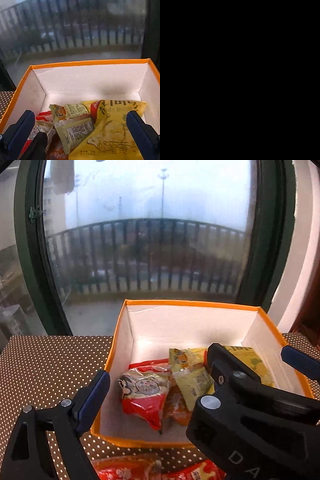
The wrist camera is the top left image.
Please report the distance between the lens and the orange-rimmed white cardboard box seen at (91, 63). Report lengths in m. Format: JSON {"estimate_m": 0.274}
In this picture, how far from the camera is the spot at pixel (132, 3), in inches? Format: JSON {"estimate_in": 14.0}
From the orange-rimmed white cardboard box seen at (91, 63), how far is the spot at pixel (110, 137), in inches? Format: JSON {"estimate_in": 6.5}
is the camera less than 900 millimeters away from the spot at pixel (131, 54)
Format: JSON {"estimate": true}
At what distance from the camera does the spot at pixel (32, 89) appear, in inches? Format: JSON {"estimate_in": 11.5}
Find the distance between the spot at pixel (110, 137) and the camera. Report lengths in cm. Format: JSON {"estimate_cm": 16.8}
